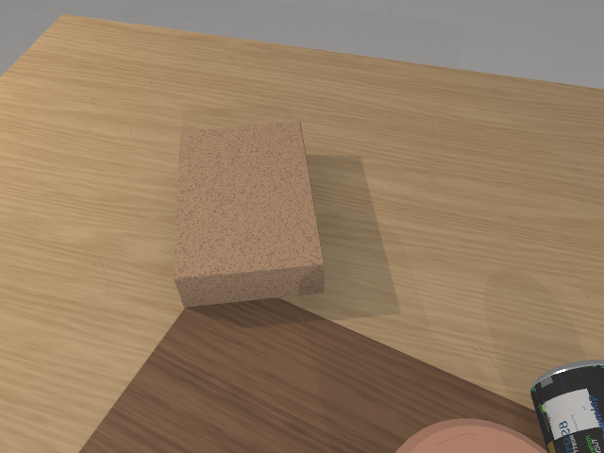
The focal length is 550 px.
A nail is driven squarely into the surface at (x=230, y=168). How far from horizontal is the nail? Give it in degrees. about 90°
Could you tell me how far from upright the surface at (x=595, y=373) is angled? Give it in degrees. about 81°
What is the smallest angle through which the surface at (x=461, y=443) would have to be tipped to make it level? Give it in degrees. about 0°
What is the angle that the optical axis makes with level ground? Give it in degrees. about 51°
